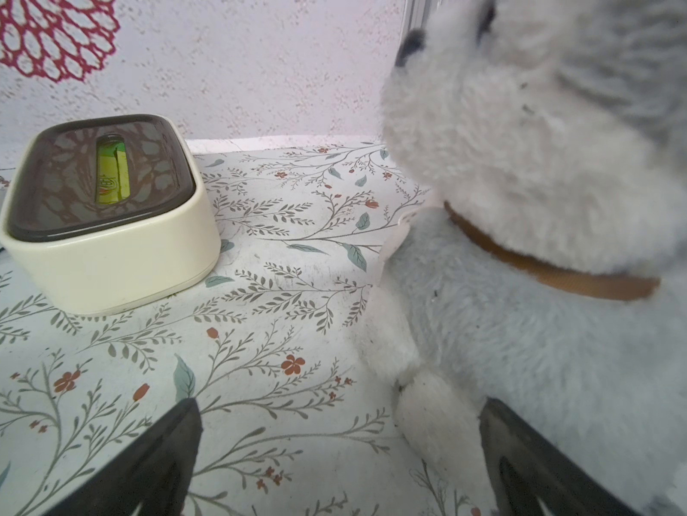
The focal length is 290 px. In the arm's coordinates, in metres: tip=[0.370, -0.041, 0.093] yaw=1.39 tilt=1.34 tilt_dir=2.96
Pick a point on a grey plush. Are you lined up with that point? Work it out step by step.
Grey plush: pixel (534, 268)
Going straight down, the gripper lands at: (337, 492)
Gap right in the image ≈ 0.063 m
Gap up in the image ≈ 0.032 m
Image right, in the arm's axes = (cos(yaw), sin(yaw)) = (cos(1.39), sin(1.39)) = (0.180, 0.984)
Image up, in the arm's axes = (-sin(yaw), cos(yaw)) = (-0.984, 0.180)
Move = gap right · image right + gap up · image up = 0.063 · (0.180, 0.984) + 0.032 · (-0.984, 0.180) = (-0.020, 0.068) m
Goal = tip + move = (0.370, -0.041) + (-0.020, 0.068) = (0.350, 0.027) m
Length of the move = √((-0.020)² + 0.068²) = 0.071 m
Lined up (within 0.02 m)? 0.071 ≥ 0.02, so no
